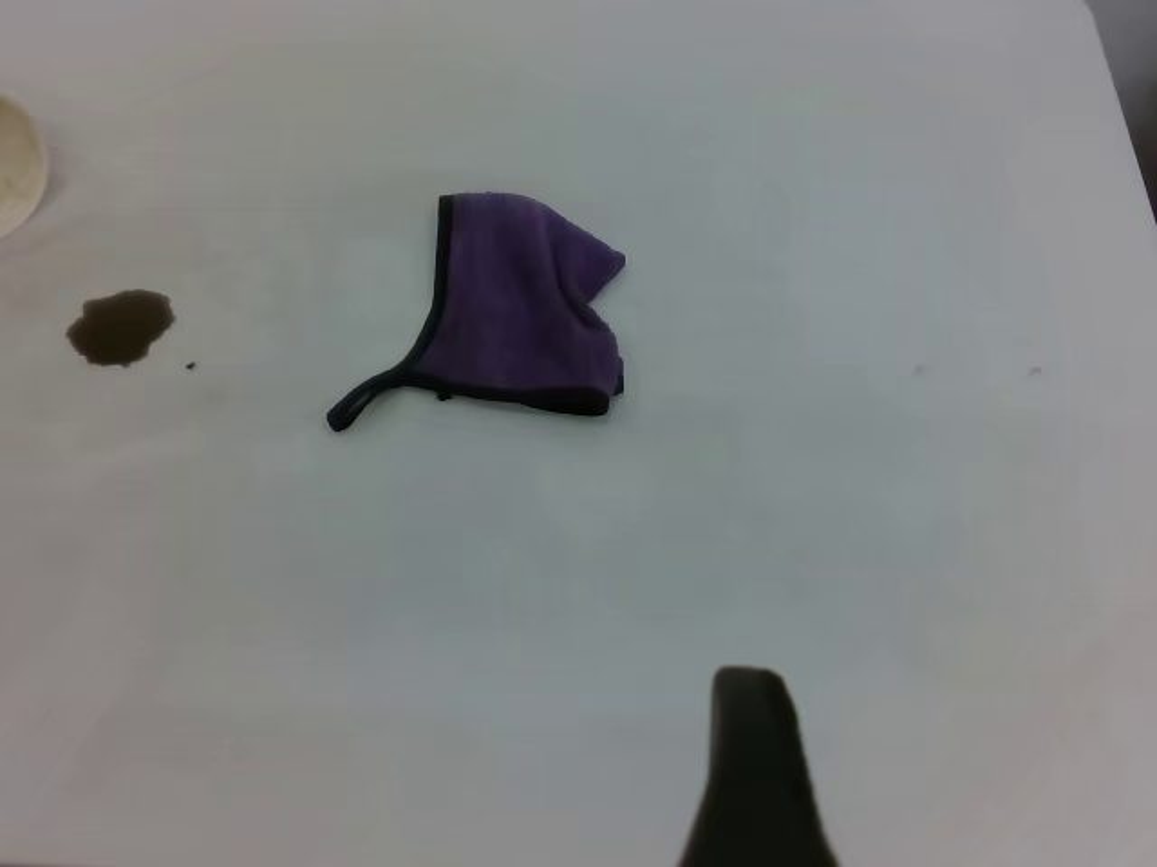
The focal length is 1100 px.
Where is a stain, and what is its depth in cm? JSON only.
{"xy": [123, 329], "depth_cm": 58.4}
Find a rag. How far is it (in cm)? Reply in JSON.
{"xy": [525, 318], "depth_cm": 57.9}
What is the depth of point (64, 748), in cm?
46.9
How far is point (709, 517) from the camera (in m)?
0.53
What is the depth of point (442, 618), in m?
0.50
